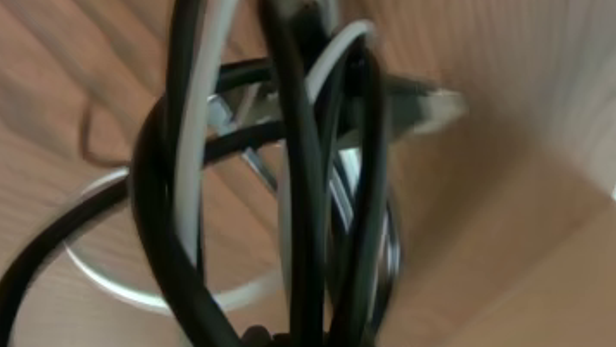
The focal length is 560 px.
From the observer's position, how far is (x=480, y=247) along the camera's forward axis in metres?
0.580

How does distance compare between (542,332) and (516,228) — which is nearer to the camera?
(516,228)

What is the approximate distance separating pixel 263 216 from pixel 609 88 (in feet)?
1.087

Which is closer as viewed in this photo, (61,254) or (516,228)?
(61,254)

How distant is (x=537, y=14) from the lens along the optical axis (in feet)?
0.932

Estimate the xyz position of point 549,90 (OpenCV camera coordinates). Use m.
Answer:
(0.161, -0.055, 0.371)

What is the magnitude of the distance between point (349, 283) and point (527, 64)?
0.274m

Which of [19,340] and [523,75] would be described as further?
[523,75]

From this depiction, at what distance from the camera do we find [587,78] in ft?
1.308

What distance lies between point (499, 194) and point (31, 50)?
1.351 feet

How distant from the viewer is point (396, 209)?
365 mm

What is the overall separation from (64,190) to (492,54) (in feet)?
0.701

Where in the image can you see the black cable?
(157,194)

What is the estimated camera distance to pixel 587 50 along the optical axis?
0.360 metres

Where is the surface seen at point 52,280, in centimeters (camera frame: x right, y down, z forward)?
(-9.6, 4.0, 21.0)

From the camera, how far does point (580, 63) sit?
369 mm

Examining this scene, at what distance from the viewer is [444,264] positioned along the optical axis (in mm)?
540

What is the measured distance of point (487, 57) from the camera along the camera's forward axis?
0.286 meters
